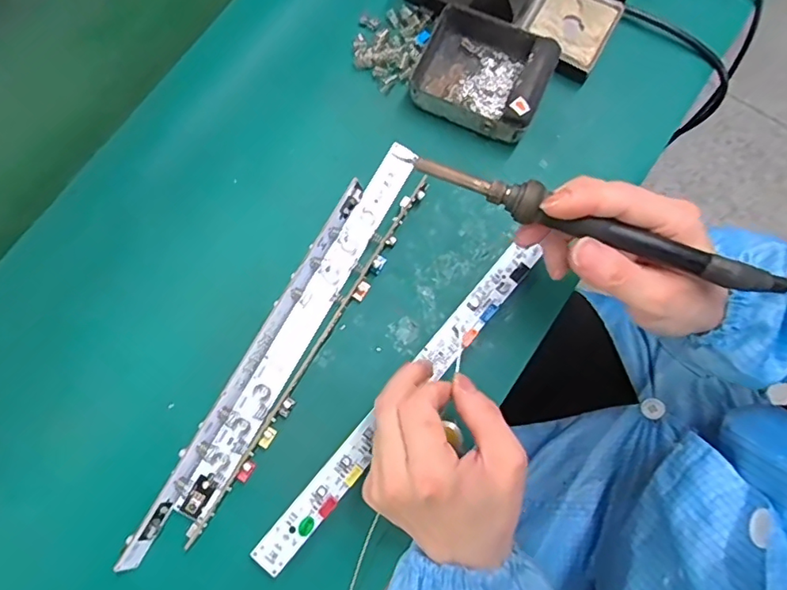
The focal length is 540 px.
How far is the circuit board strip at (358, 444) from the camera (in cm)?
36.3
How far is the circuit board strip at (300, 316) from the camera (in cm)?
37.7
